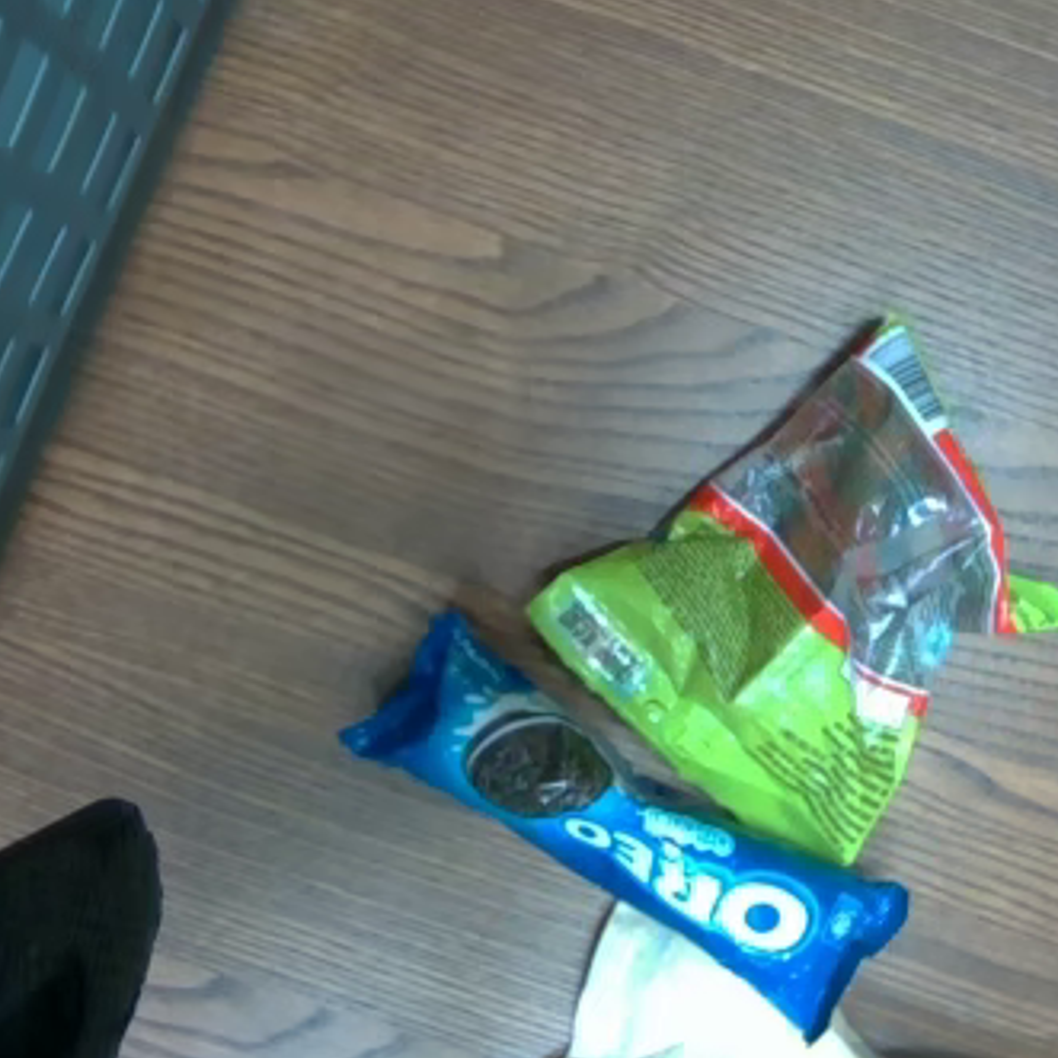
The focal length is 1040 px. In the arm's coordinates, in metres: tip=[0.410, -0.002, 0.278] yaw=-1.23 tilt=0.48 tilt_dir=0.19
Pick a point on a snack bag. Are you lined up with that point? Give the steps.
Snack bag: at (759, 624)
Where the gripper would land: (623, 610)
Gap right in the picture ≈ 0.045 m
Gap up in the picture ≈ -0.003 m
Picture right, in the arm's axes = (cos(yaw), sin(yaw)) = (cos(-1.23), sin(-1.23)) = (0.334, -0.942)
Picture up, in the arm's axes = (-sin(yaw), cos(yaw)) = (0.942, 0.334)
Move = gap right · picture right + gap up · picture up = 0.045 · (0.334, -0.942) + (-0.003) · (0.942, 0.334) = (0.012, -0.043) m
Target = tip + move = (0.410, -0.002) + (0.012, -0.043) = (0.422, -0.045) m
Distance to move = √(0.012² + (-0.043)²) = 0.045 m
Lined up (within 0.02 m)? 0.045 ≥ 0.02, so no
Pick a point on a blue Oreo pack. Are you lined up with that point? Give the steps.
Blue Oreo pack: at (787, 918)
Where the gripper would land: (623, 610)
Gap right in the picture ≈ 0.056 m
Gap up in the picture ≈ -0.100 m
Picture right, in the arm's axes = (cos(yaw), sin(yaw)) = (cos(-1.23), sin(-1.23)) = (0.334, -0.942)
Picture up, in the arm's axes = (-sin(yaw), cos(yaw)) = (0.942, 0.334)
Move = gap right · picture right + gap up · picture up = 0.056 · (0.334, -0.942) + (-0.100) · (0.942, 0.334) = (-0.075, -0.086) m
Target = tip + move = (0.410, -0.002) + (-0.075, -0.086) = (0.335, -0.088) m
Distance to move = √((-0.075)² + (-0.086)²) = 0.114 m
Lined up (within 0.02 m)? 0.114 ≥ 0.02, so no
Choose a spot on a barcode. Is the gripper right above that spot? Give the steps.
Barcode: at (893, 359)
Where the gripper would land: (623, 610)
Gap right in the picture ≈ 0.091 m
Gap up in the picture ≈ 0.087 m
Picture right, in the arm's axes = (cos(yaw), sin(yaw)) = (cos(-1.23), sin(-1.23)) = (0.334, -0.942)
Picture up, in the arm's axes = (-sin(yaw), cos(yaw)) = (0.942, 0.334)
Move = gap right · picture right + gap up · picture up = 0.091 · (0.334, -0.942) + 0.087 · (0.942, 0.334) = (0.112, -0.057) m
Target = tip + move = (0.410, -0.002) + (0.112, -0.057) = (0.522, -0.059) m
Distance to move = √(0.112² + (-0.057)²) = 0.126 m
Lined up (within 0.02 m)? 0.126 ≥ 0.02, so no
